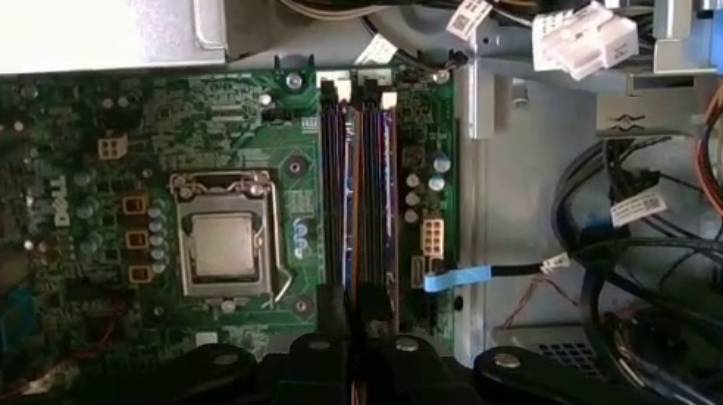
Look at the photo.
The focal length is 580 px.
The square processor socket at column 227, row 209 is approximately 5 cm in width.
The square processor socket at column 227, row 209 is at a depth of 29 cm.
